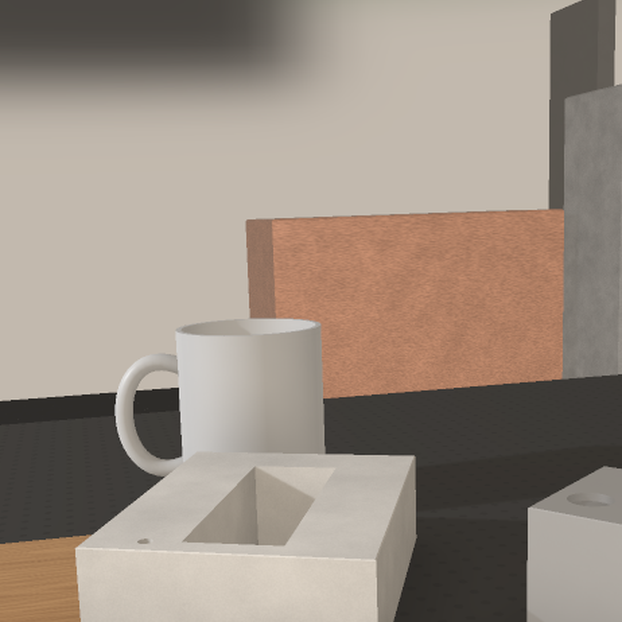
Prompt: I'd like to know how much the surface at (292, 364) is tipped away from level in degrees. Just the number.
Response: 90

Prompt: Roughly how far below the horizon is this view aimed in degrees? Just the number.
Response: 6

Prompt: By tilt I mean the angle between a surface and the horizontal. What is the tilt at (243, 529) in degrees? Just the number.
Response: 90

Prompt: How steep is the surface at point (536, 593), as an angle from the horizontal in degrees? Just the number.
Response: 90

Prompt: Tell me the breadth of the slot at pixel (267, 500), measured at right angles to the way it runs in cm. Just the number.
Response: 4.1

